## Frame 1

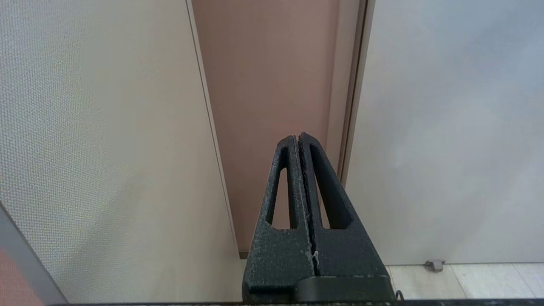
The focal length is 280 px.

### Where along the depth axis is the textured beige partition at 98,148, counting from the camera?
21.9 centimetres

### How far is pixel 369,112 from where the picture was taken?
55.4 centimetres

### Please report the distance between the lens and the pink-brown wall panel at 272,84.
57.8 centimetres

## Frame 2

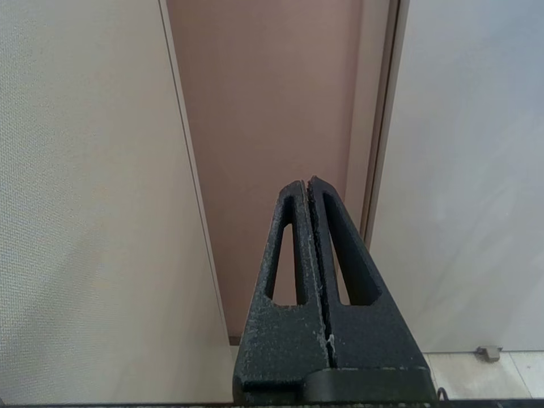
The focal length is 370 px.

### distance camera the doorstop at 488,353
82.1 centimetres

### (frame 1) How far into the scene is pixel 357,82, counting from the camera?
54.3 centimetres

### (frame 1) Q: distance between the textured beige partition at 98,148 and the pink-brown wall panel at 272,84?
41.2 centimetres

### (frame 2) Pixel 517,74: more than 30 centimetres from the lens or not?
Yes

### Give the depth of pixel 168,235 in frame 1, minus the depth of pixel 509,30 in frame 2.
-12.4 centimetres

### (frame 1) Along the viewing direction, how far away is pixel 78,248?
19.6 centimetres

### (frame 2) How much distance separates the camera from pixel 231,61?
54.2 centimetres

